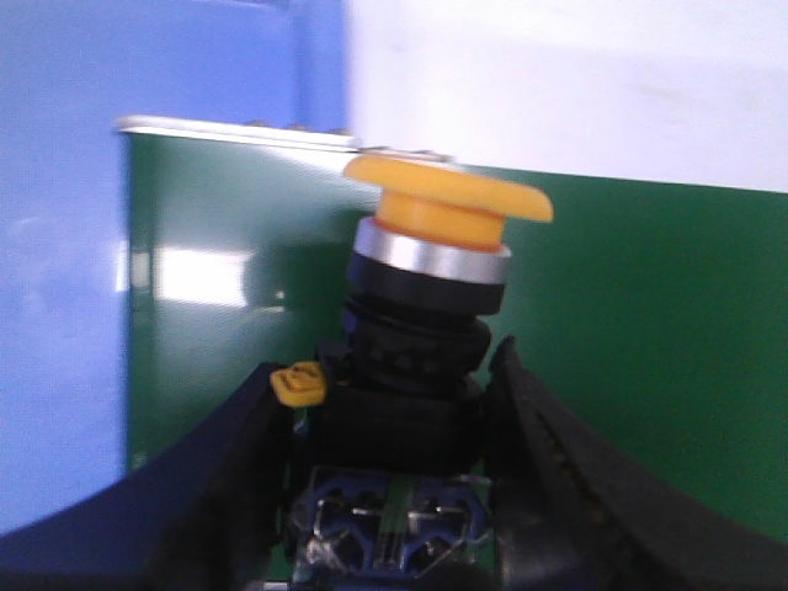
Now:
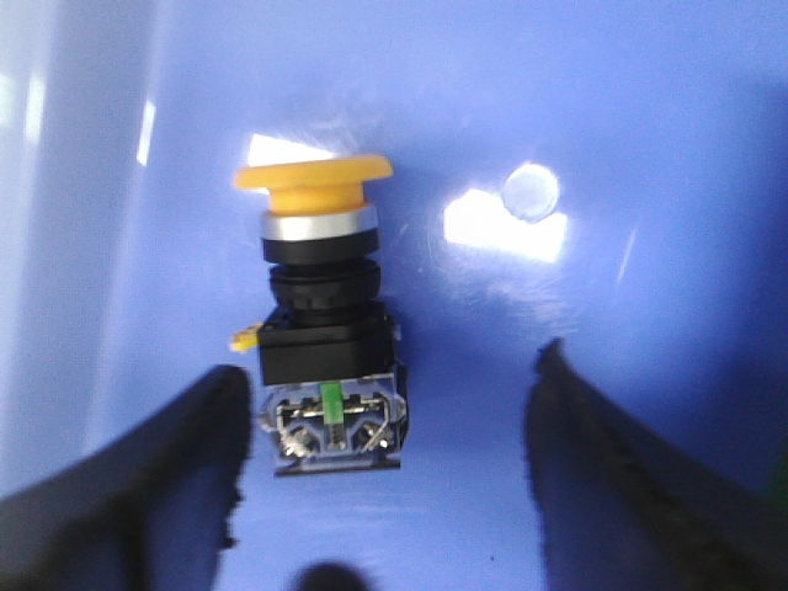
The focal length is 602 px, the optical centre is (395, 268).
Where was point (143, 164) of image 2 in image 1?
out of view
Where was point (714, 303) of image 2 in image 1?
hidden
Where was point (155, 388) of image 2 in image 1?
out of view
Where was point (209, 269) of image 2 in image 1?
out of view
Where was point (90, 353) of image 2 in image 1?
out of view
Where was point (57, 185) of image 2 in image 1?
out of view
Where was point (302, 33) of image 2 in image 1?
out of view
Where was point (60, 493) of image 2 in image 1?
on the gripper
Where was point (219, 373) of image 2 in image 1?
on the gripper
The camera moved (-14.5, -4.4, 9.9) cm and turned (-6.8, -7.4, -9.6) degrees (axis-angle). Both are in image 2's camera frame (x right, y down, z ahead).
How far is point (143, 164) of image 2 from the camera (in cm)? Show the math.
In image 1: out of view, so can't triangulate
Depth by eye ≈ 17.0 cm
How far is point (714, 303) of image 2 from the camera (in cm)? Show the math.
In image 1: hidden, so can't triangulate
Depth by eye ≈ 17.2 cm
